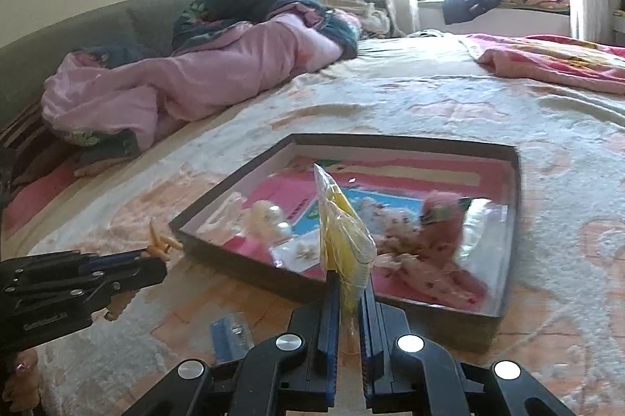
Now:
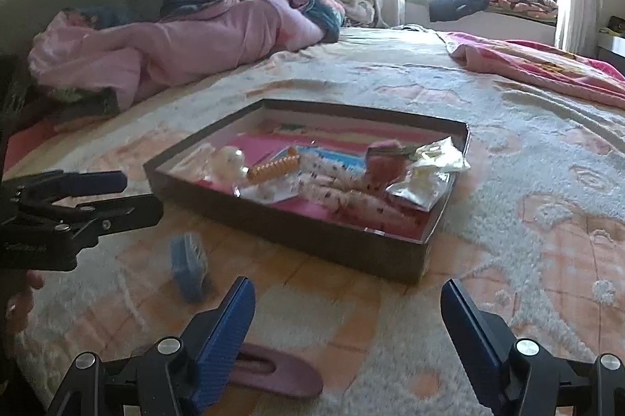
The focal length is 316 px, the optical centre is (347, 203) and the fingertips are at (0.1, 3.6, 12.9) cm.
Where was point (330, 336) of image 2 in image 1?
out of view
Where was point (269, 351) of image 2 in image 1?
out of view
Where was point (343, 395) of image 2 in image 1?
out of view
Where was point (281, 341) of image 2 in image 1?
out of view
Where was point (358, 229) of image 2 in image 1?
[426, 304]
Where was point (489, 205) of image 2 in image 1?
[550, 241]
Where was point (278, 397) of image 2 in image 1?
out of view
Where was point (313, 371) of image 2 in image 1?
out of view
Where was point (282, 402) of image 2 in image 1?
out of view
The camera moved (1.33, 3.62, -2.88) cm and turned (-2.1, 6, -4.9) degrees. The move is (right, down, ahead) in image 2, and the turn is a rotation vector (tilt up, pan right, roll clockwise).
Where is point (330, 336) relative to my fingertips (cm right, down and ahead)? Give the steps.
Same point in image 1: out of view, so can't triangulate
Depth by eye ≈ 17.0 cm
Right of the camera ≈ -0.9 cm
Down from the camera ≈ 7.6 cm
From the fingertips = (right, down, depth) − fingertips = (-0.9, 7.6, 17.0) − (0.1, 3.6, 12.9) = (-1.0, 4.0, 4.1) cm
Between the fingers? no
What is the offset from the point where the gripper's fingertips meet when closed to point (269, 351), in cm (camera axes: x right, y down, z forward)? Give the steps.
Same point in image 1: out of view, so can't triangulate
Depth by eye ≈ 15.0 cm
Right of the camera ≈ -4.1 cm
Down from the camera ≈ 7.8 cm
From the fingertips = (right, down, depth) − fingertips = (-4.1, 7.8, 15.0) − (0.1, 3.6, 12.9) = (-4.2, 4.2, 2.1) cm
Between the fingers? no
